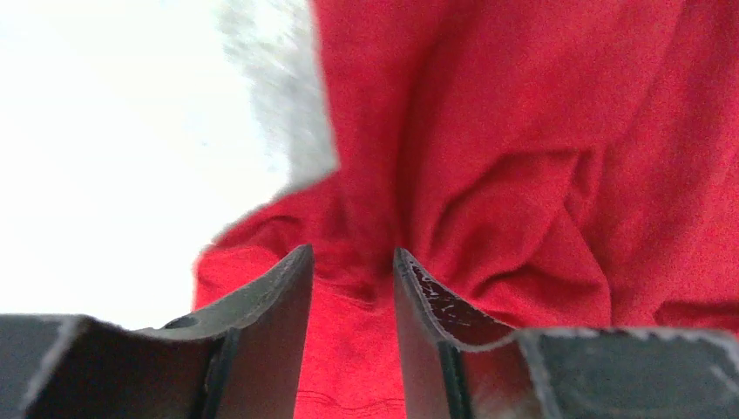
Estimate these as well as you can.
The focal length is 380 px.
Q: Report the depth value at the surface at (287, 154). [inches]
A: 6.8 inches.
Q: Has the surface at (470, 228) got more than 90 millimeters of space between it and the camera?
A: Yes.
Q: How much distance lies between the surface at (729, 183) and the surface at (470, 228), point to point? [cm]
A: 12.0 centimeters.
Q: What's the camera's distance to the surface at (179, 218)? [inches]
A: 7.4 inches.
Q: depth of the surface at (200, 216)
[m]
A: 0.186 meters.
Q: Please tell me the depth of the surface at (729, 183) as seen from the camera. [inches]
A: 6.7 inches.
